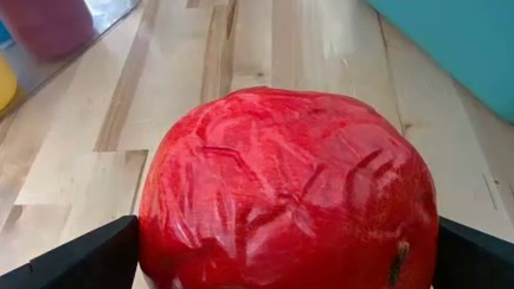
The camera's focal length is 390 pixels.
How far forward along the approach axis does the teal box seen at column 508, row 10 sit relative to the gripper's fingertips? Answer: approx. 12.5 cm
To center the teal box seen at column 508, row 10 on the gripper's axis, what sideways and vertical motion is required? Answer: right: 13.1 cm and up: 6.3 cm
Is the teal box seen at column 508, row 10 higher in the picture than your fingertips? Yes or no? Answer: yes
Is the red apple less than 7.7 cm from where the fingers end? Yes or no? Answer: yes
